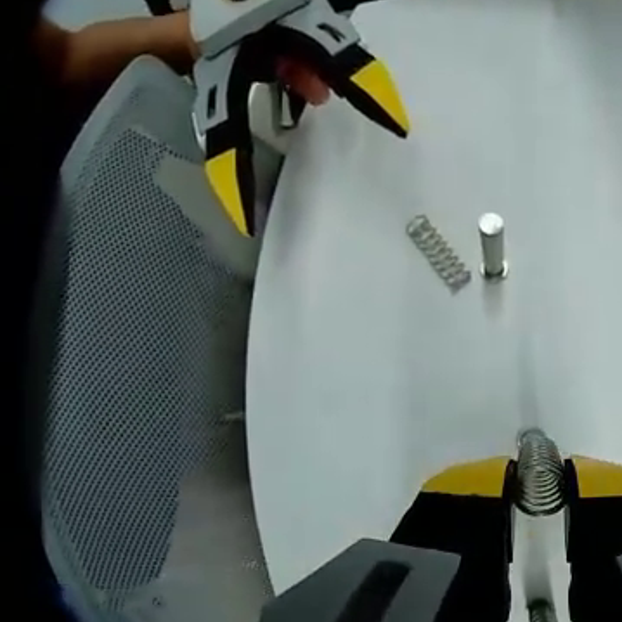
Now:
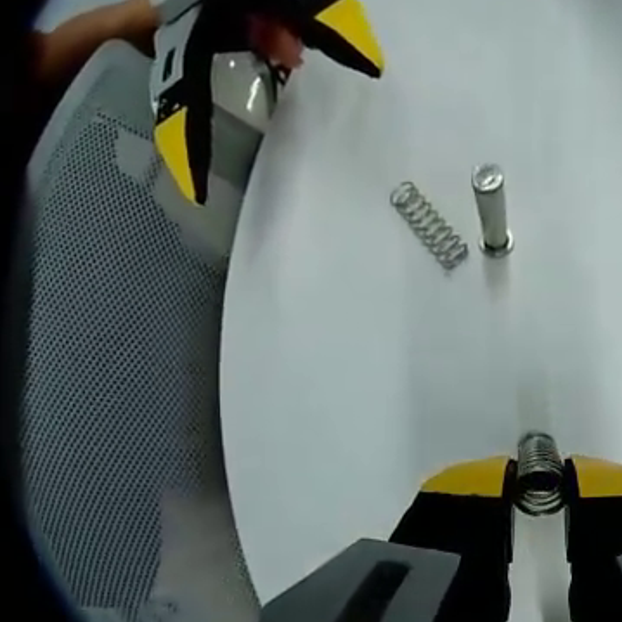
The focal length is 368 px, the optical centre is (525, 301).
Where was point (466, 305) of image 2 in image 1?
[470, 323]
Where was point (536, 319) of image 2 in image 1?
[528, 336]
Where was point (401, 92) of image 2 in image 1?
[412, 128]
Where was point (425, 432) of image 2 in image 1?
[432, 429]
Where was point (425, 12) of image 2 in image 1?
[434, 47]
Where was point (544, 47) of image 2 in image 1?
[542, 89]
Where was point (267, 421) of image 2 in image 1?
[290, 419]
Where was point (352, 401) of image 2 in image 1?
[369, 402]
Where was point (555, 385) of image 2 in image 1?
[542, 392]
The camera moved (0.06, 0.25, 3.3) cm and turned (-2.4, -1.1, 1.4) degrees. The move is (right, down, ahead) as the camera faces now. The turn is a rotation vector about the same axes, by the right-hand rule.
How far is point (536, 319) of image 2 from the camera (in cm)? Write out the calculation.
Same point in image 1: (528, 336)
Lens distortion: small
Corrected for the turn = (528, 336) rotated by (2.4, 1.1, -1.4) degrees = (536, 320)
Parallax in y = 320 - 319 = 1 px, too small to triangulate
Depth ≈ 16.9 cm
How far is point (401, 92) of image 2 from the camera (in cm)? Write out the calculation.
Same point in image 1: (412, 128)
Lens distortion: too large to triangulate
Depth ≈ 21.3 cm
